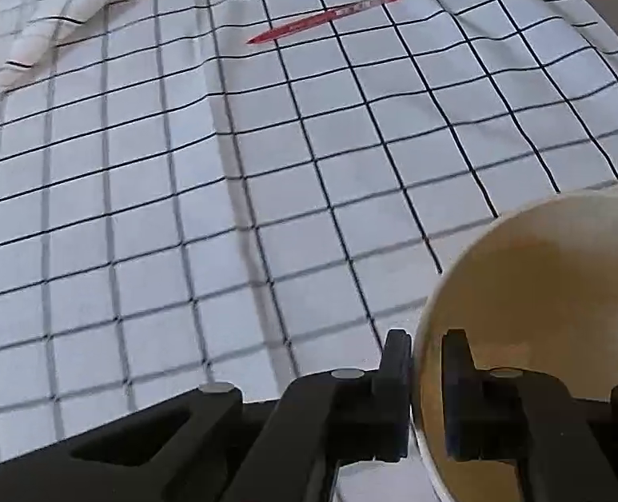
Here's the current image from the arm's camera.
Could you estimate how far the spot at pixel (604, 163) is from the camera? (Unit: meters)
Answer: around 0.371 meters
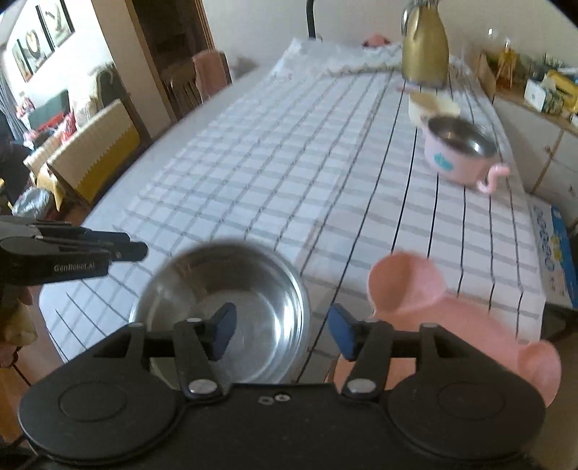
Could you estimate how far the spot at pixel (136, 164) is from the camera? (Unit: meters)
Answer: around 0.546 meters
